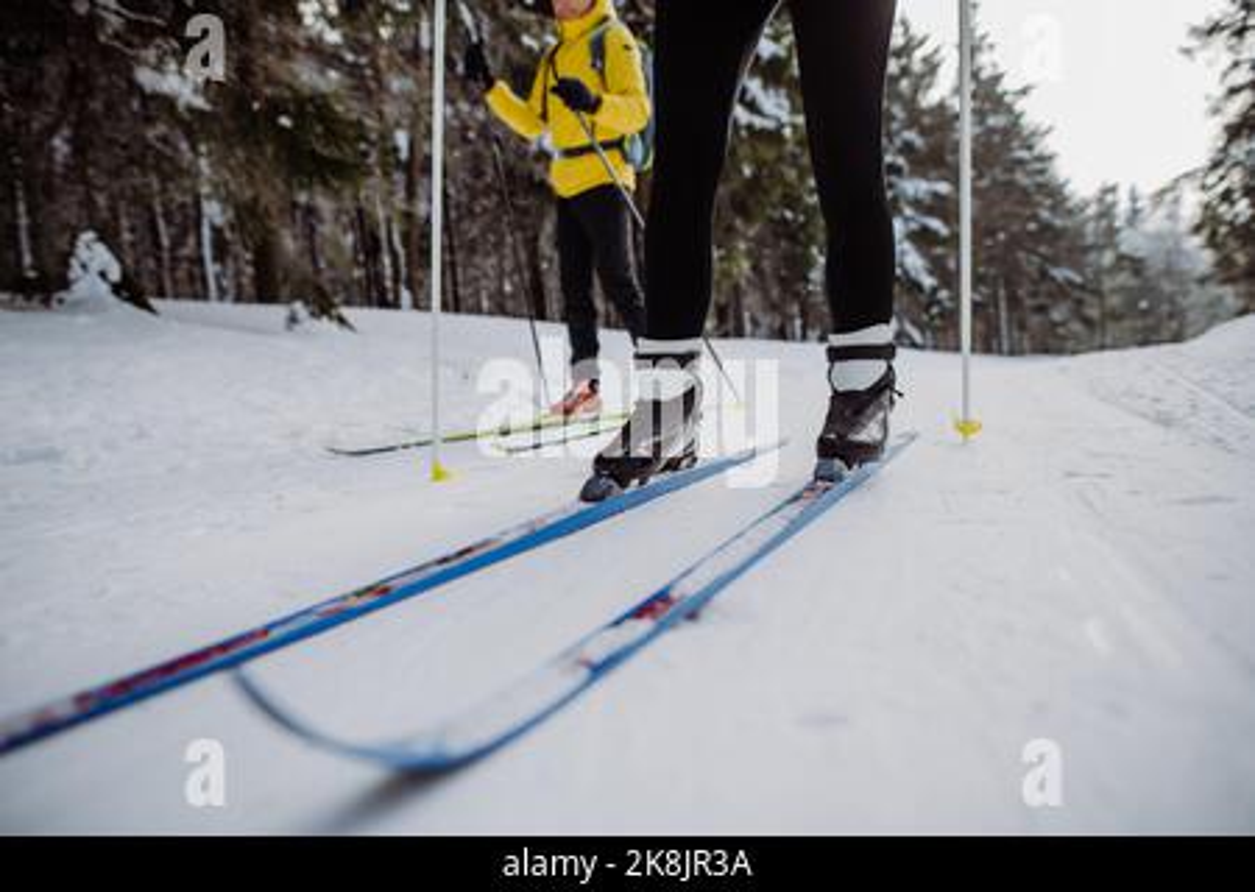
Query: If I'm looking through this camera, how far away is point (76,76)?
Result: 3.36 meters from the camera.
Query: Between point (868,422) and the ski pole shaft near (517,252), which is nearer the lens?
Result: point (868,422)
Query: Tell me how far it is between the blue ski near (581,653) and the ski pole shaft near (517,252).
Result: Somewhere around 2.37 meters.
